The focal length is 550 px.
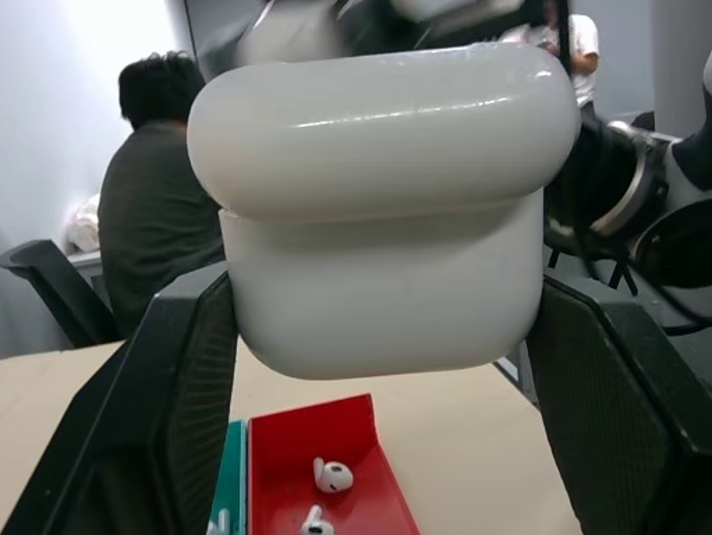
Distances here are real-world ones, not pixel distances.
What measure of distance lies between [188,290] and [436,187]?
0.04m

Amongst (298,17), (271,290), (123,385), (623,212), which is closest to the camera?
(123,385)

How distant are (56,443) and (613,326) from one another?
0.228 ft

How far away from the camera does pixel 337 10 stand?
16.3cm

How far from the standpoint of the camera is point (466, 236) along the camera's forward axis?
84 mm

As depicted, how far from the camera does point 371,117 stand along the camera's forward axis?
73 millimetres

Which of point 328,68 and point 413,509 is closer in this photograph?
point 328,68

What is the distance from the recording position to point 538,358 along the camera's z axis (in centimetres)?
9.4

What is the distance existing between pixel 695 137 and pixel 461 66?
11.11 inches

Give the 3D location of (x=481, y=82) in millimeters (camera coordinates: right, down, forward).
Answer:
(17, -25, 74)

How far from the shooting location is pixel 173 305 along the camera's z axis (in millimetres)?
79

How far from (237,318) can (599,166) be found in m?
0.26

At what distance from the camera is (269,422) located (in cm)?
34.4

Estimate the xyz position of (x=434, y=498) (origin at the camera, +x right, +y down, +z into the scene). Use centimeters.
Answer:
(4.7, 14.0, 33.6)

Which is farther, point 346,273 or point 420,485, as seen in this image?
point 420,485

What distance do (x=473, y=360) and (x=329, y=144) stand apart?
4.2 cm

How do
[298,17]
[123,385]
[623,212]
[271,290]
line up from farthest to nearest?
1. [623,212]
2. [298,17]
3. [271,290]
4. [123,385]

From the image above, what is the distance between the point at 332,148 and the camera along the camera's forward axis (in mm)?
73

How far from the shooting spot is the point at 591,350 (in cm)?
7.5

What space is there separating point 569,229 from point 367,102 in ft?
0.86

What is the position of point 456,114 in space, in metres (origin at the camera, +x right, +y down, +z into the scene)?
(0.013, -0.021, 0.073)

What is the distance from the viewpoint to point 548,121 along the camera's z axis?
0.07m
